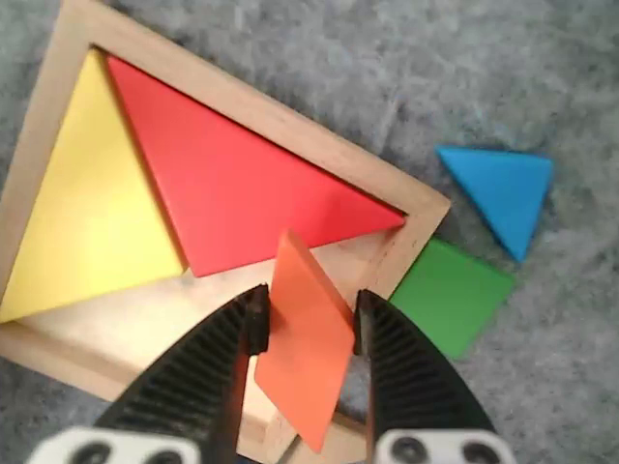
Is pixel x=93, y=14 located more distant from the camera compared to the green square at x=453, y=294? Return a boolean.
False
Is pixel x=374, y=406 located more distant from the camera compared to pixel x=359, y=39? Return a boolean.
False
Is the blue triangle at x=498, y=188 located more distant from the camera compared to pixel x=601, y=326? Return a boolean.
False
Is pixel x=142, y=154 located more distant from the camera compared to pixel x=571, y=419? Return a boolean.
False
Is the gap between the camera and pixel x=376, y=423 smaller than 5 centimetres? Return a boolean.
False
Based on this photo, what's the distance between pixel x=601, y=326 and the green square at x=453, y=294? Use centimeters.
6.0 centimetres.
